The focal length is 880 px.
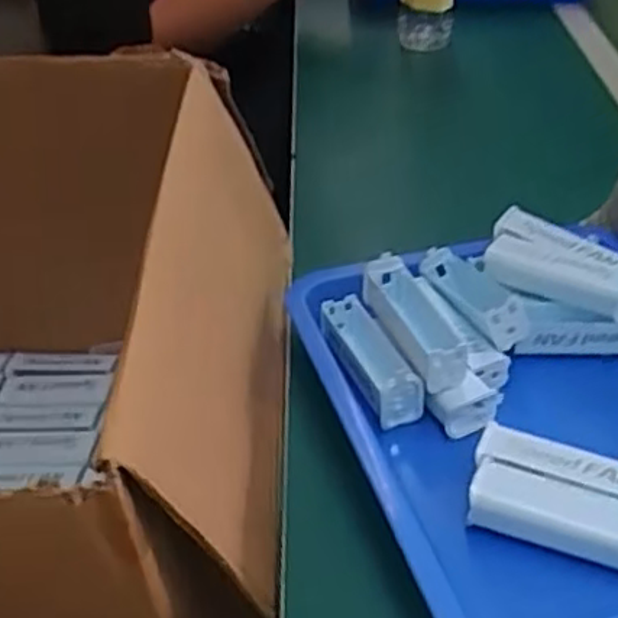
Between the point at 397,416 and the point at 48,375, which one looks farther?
the point at 48,375

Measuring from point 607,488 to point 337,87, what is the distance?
79.3 cm

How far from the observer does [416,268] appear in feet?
2.08

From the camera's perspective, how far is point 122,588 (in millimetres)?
428

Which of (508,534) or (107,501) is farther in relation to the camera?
(508,534)

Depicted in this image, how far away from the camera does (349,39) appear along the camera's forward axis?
3.838 feet

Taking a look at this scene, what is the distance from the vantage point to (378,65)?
3.701ft

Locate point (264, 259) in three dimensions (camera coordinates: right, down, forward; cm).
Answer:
(-3.1, -3.5, 63.9)

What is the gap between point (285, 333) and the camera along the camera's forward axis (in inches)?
25.03

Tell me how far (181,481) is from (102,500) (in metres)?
0.07

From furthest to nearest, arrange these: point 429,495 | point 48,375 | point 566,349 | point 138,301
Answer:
point 48,375 → point 566,349 → point 429,495 → point 138,301

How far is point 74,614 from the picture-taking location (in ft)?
1.48

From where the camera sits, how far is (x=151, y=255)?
46.7 centimetres

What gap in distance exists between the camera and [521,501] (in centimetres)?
47.1

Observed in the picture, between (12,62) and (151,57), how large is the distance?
10.4 centimetres

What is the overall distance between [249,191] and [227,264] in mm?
96

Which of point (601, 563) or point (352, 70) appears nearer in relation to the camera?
point (601, 563)

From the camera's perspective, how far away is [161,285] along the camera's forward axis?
1.544 feet

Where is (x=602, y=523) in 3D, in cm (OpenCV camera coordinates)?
(15.5, 11.3, 45.1)

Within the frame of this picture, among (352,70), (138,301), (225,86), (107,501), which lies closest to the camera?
(107,501)

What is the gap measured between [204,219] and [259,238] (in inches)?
3.70

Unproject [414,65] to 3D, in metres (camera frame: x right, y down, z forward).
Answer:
(0.135, -0.307, 1.126)

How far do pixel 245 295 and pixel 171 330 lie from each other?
12.1 cm
